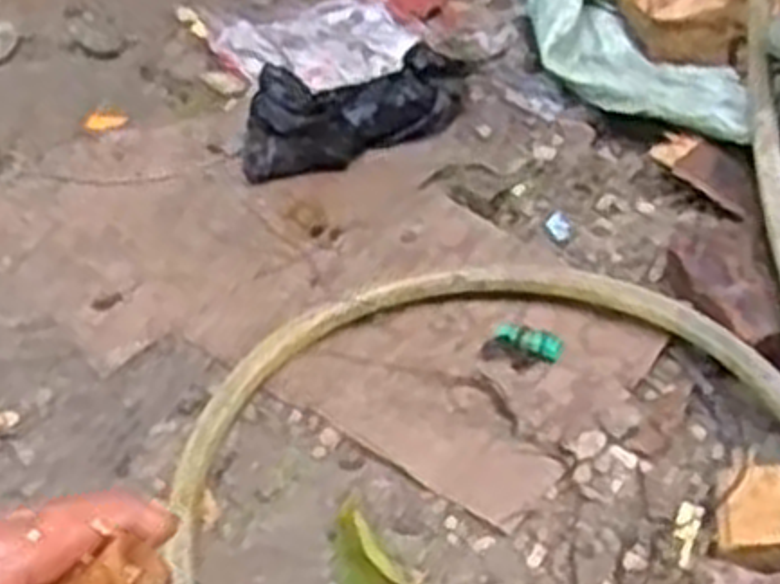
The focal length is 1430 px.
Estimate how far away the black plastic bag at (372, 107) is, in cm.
113.3
